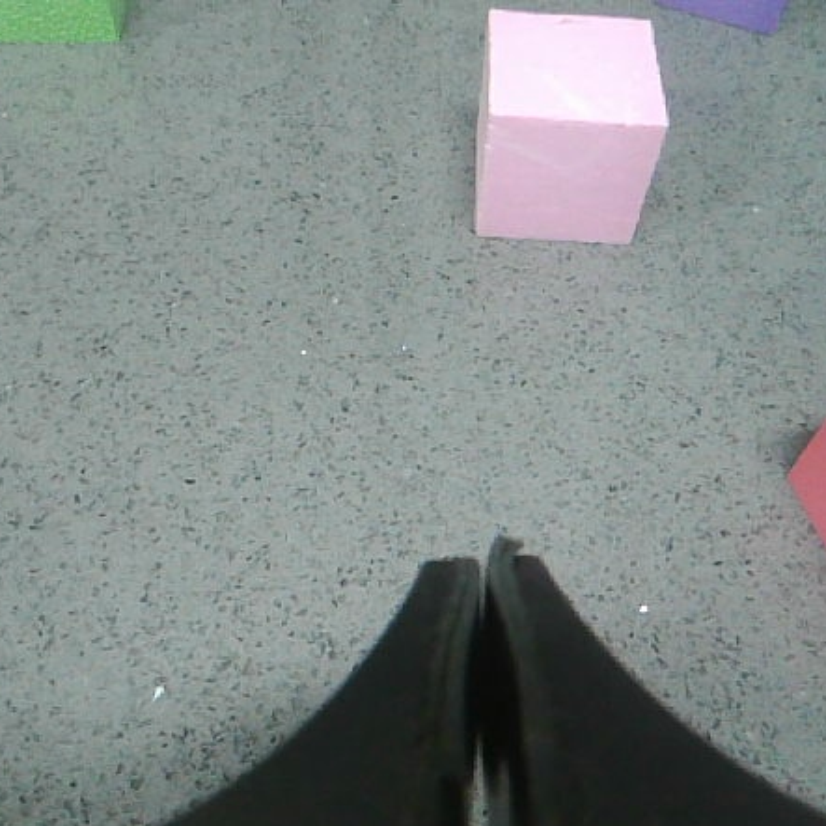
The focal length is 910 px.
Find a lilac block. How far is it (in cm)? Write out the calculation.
Pixel: (573, 107)
Edges: (480, 122), (664, 134)
Size in the image = sqrt((664 - 480)^2 + (134 - 122)^2) = 184 px
True size: about 6.4 cm
Depth = focal length * true size / size in the image = 910 * 6.4 / 184 = 31.7 cm
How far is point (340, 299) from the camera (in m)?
0.337
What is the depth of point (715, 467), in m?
0.310
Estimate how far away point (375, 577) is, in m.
0.279
